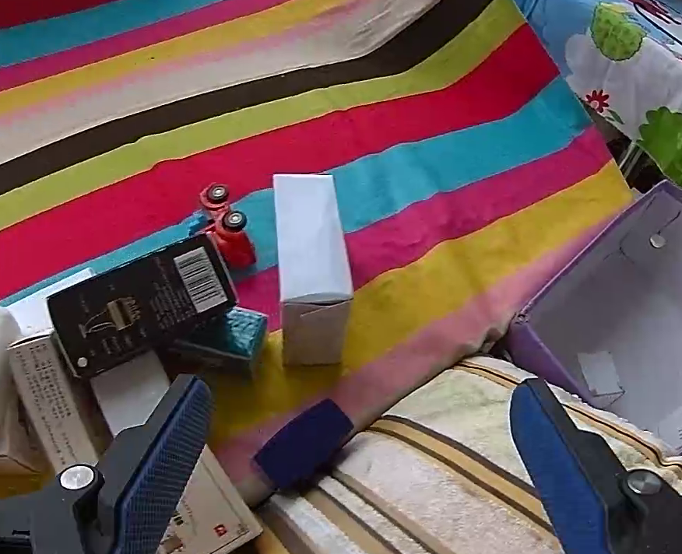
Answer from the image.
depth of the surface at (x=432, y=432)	21.6 cm
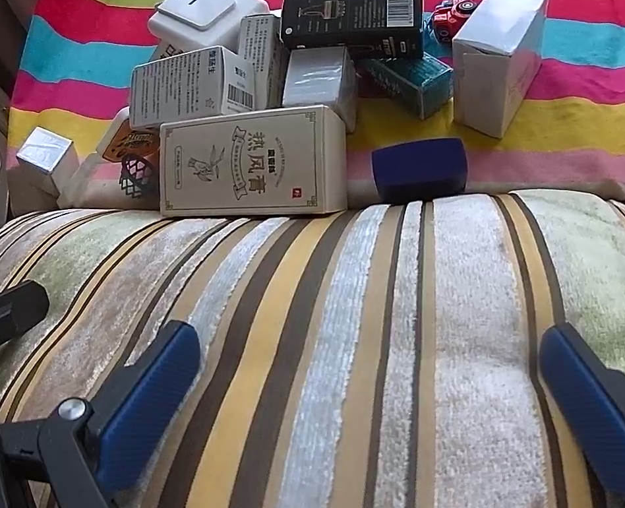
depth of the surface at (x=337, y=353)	11.0 cm
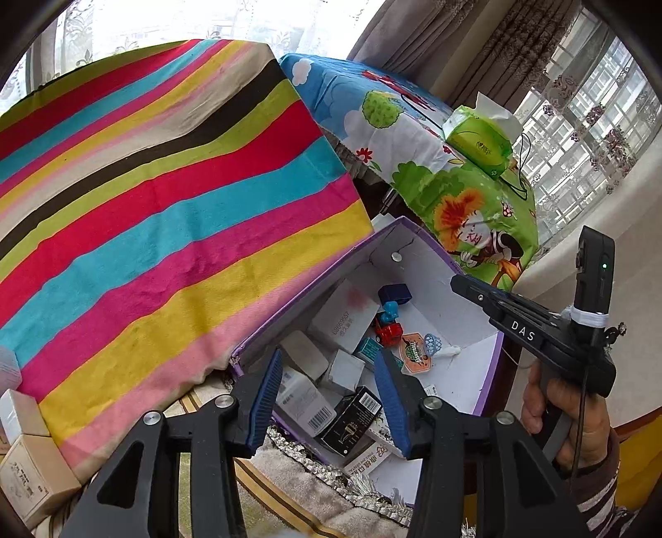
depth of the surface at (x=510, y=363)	105.1 cm
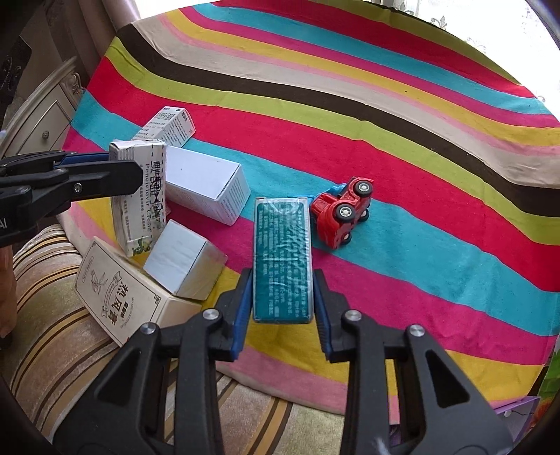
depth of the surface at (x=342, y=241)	15.8 cm
